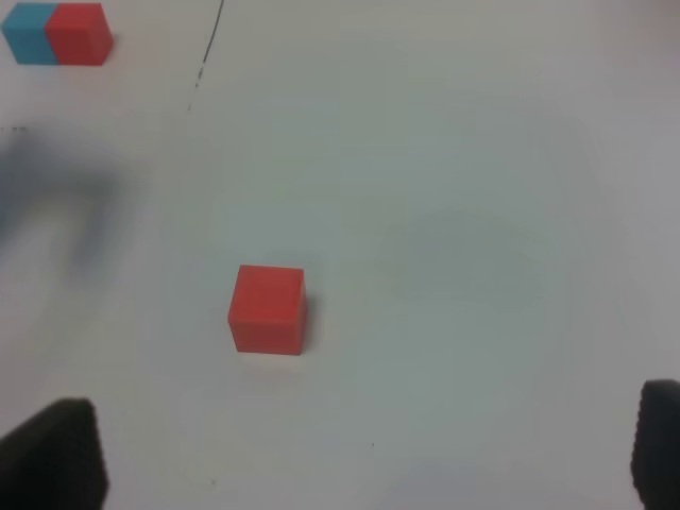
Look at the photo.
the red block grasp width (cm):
4
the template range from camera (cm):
51
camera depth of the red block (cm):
33
